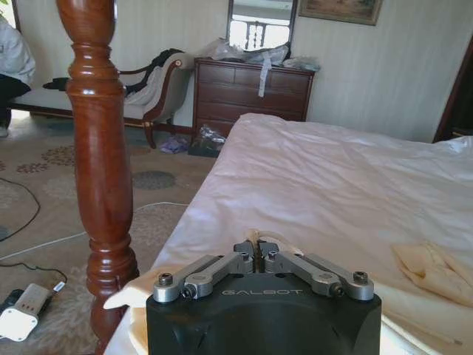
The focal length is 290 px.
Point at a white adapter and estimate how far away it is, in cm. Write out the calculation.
Location: (18, 319)
Opposite edges: (15, 305), (37, 323)
Size in pixels = sqrt((37 - 15)^2 + (323 - 305)^2) = 28 px
Actual size ≈ 8.9 cm
Depth = focal length * actual size / size in pixels = 290 * 8.9 / 28 = 92.2 cm
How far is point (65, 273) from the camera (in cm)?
120.6
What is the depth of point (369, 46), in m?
3.081
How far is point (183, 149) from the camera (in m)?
2.879
